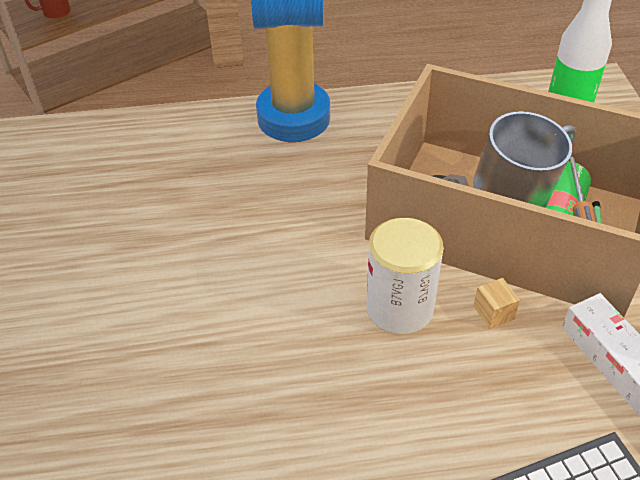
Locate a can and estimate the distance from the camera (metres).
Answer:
[403,275], 0.751 metres

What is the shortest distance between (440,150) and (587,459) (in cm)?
45.5

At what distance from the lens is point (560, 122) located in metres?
0.924

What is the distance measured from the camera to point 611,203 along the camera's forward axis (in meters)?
0.951

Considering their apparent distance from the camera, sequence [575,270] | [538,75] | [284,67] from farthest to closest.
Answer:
1. [538,75]
2. [284,67]
3. [575,270]

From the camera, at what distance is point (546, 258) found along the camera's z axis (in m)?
0.820

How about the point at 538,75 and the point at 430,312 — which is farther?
the point at 538,75

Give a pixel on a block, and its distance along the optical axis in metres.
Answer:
[496, 303], 0.810 metres

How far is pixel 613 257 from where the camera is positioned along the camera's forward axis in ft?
2.561

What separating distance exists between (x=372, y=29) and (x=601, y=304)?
172.2cm

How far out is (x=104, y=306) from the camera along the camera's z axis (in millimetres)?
860

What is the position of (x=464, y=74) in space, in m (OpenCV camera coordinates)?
(0.175, -0.201, 0.938)

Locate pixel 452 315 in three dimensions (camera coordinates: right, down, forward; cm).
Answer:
(14.5, 8.2, 84.4)

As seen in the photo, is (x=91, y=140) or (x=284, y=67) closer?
(x=284, y=67)

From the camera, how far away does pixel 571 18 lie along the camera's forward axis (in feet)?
7.836

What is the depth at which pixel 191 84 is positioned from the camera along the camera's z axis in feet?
7.199

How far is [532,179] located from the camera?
2.680ft

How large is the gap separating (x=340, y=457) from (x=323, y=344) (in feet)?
0.427

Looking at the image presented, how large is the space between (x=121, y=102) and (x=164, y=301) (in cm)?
140.8
